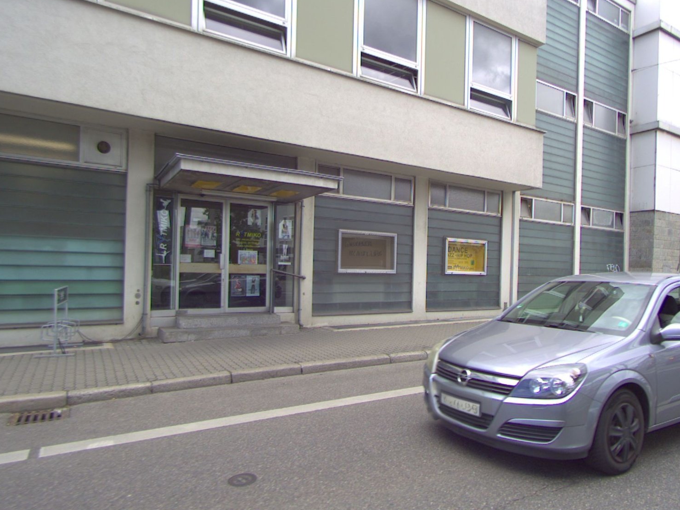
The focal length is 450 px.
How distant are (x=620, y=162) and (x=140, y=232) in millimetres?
17062

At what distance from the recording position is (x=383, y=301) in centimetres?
1135

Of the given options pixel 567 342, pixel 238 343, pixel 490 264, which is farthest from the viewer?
pixel 490 264

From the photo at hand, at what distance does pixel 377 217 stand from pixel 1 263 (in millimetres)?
7510

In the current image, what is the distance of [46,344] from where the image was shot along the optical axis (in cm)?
740

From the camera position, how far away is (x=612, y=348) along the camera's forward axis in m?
3.55

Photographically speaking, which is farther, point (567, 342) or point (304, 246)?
point (304, 246)

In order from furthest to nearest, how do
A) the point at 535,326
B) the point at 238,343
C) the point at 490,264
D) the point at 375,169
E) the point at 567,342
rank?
the point at 490,264
the point at 375,169
the point at 238,343
the point at 535,326
the point at 567,342

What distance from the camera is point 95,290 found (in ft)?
26.8

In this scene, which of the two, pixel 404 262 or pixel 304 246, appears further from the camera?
pixel 404 262

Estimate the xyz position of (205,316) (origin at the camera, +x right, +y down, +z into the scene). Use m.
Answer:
(-2.58, 1.12, 8.71)

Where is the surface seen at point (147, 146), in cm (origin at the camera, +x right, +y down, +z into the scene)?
(-356, -193, 852)

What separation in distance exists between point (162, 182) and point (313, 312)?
410cm

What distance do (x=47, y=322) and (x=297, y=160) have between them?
5.56 metres

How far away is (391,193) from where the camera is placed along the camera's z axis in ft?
37.8

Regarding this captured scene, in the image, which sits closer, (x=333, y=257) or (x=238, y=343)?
(x=238, y=343)

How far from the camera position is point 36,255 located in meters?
7.72

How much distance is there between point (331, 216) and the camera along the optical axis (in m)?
10.6

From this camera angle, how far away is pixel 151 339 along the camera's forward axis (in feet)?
26.8

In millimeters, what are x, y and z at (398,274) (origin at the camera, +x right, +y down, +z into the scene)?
(1510, 481, 11559)

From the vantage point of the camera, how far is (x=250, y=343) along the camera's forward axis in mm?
7877

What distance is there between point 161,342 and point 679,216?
19334mm

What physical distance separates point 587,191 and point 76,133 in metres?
15.7
